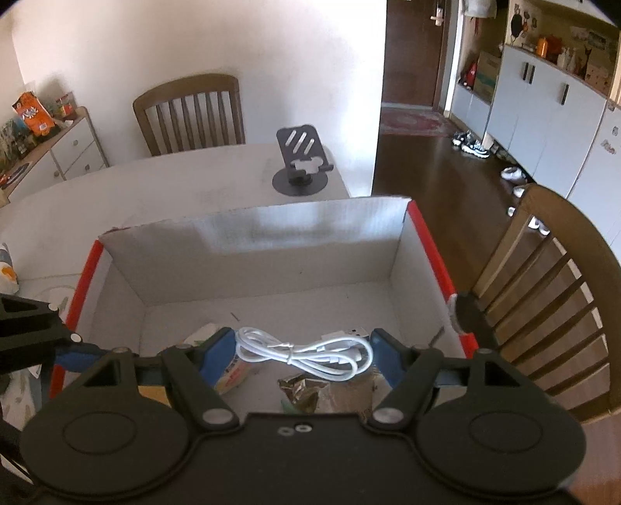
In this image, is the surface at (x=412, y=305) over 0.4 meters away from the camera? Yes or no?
no
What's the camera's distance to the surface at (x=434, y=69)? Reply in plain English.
I'd estimate 2.107 meters.
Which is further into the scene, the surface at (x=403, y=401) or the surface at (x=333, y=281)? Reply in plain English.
The surface at (x=333, y=281) lies farther out.
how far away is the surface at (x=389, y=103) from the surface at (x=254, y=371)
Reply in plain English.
Approximately 2.844 meters.
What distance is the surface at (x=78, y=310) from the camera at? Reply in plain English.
Roughly 0.171 meters from the viewpoint.
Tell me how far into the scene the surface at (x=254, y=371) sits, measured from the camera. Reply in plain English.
Estimated at 0.243 meters.
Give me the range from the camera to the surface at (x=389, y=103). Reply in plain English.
Maybe 2.389 meters.
